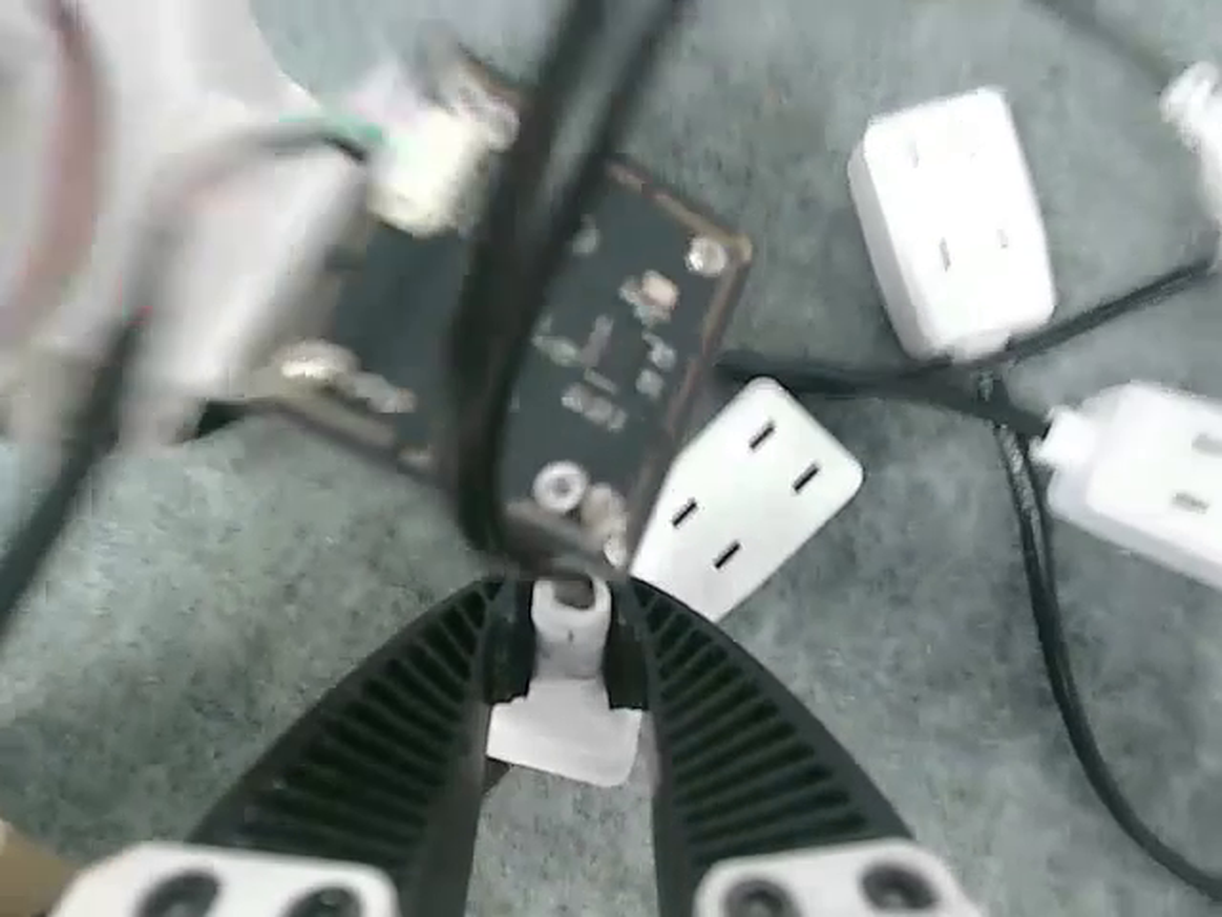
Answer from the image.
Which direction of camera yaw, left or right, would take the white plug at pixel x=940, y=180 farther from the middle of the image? left
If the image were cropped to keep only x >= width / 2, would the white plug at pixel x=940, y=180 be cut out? no
